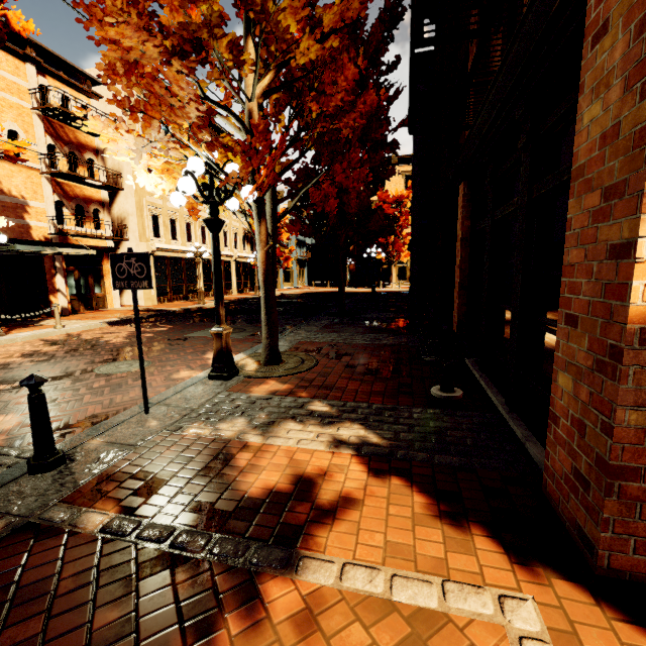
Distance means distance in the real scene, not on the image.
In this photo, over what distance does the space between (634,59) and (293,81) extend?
4950 mm

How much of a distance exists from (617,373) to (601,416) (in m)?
0.29

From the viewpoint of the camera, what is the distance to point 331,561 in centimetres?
196

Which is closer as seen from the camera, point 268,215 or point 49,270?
point 268,215

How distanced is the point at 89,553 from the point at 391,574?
191 centimetres

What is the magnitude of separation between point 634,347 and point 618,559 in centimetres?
122

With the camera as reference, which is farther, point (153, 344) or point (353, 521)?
point (153, 344)

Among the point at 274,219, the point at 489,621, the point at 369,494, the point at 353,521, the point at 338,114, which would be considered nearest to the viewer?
the point at 489,621

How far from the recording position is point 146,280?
3789 mm

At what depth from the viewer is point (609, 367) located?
1.78 m

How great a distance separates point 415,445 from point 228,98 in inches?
327

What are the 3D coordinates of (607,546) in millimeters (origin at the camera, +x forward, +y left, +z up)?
(1819, -1600, -1259)

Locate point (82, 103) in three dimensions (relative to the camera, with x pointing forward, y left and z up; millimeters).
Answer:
(16375, 12204, 11130)

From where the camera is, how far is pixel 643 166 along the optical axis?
1550mm

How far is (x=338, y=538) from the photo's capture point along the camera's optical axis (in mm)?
2156

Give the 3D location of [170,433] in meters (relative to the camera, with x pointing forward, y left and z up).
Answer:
(3.65, 1.73, -1.25)

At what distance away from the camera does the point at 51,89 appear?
13.8 metres

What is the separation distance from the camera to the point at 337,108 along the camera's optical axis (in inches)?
195

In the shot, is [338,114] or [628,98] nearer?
[628,98]

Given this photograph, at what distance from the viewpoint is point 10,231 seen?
44.3ft

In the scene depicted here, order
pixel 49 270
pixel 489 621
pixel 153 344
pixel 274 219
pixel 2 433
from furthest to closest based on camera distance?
pixel 49 270 > pixel 153 344 > pixel 274 219 > pixel 2 433 > pixel 489 621

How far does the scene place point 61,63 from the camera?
15180mm

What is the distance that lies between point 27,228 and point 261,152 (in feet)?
50.6
